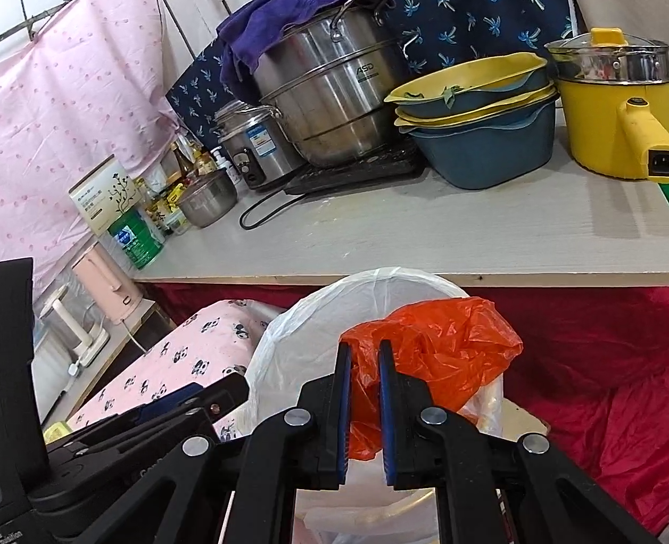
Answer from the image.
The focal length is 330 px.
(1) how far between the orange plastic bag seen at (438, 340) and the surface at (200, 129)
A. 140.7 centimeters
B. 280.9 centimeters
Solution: A.
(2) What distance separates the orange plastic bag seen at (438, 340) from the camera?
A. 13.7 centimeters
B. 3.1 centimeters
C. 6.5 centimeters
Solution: A.
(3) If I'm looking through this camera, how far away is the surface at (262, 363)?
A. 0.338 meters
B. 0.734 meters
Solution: A.
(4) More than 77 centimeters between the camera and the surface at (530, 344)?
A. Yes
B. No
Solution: B.
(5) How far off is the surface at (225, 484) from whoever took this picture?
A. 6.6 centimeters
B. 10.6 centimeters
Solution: A.
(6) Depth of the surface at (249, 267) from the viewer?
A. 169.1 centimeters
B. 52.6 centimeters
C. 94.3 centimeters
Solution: B.
